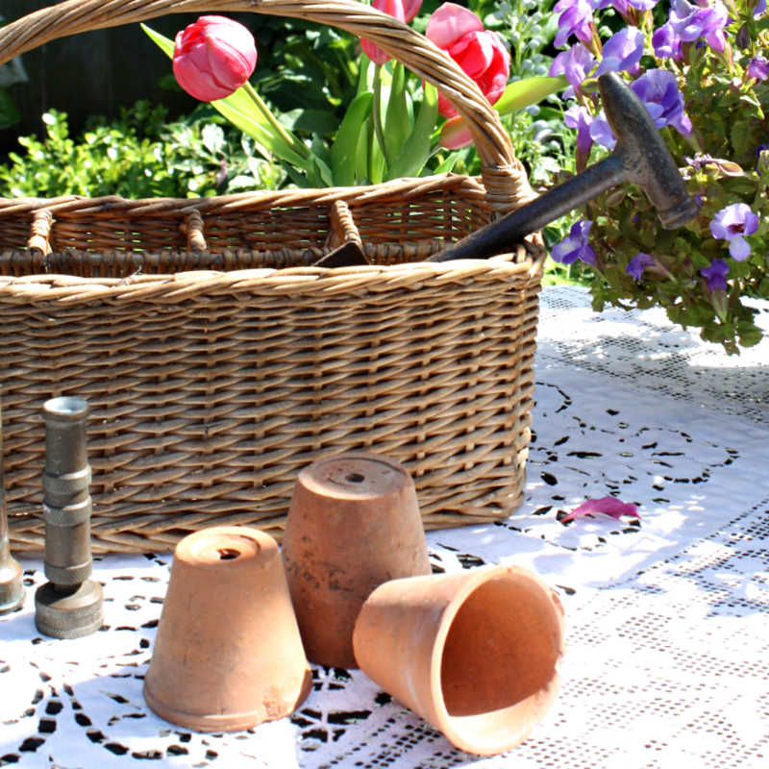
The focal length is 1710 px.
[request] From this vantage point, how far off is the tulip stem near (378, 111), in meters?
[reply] 1.203
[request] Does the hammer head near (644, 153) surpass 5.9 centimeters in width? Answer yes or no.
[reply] No
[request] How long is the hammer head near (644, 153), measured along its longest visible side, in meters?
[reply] 0.086
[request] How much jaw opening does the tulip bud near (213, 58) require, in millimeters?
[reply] 49
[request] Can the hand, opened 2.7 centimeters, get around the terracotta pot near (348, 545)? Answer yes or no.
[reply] No
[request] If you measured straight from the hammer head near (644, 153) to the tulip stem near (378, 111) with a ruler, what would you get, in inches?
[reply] 14.6
